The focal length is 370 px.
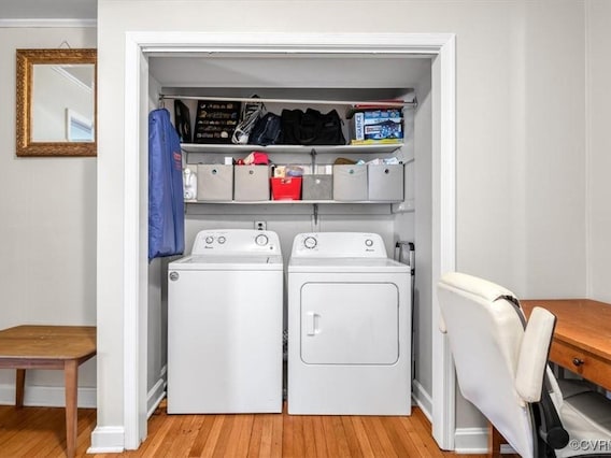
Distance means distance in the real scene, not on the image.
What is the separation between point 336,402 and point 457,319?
1188 mm

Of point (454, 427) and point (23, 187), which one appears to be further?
point (23, 187)

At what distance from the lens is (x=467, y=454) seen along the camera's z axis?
1869 mm

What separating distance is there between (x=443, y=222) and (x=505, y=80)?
771mm

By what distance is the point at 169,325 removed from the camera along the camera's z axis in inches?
85.7

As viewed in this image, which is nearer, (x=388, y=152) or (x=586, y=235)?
(x=586, y=235)

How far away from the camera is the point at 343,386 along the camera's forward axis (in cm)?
220

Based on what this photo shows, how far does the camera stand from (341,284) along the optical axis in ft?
7.21

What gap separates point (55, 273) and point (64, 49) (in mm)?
1418

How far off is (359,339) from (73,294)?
1823 millimetres

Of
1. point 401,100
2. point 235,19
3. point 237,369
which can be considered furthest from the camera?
point 401,100

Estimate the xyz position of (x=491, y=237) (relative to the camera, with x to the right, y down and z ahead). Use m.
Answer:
(0.92, 0.04, 1.89)

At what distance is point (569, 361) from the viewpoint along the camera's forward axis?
1.30 metres

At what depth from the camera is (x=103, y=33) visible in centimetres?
183

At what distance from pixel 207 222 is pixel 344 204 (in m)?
1.10

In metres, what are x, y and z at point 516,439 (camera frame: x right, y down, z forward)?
(0.66, 0.66, 1.20)

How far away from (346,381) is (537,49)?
2.03 m

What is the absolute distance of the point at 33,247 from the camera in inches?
91.6

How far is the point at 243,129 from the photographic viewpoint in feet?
8.62

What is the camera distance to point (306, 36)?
183 cm

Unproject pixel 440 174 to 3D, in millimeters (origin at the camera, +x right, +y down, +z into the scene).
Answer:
(674, -271, 1892)

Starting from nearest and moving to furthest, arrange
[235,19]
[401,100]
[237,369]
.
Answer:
[235,19] < [237,369] < [401,100]

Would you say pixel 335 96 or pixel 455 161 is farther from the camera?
pixel 335 96
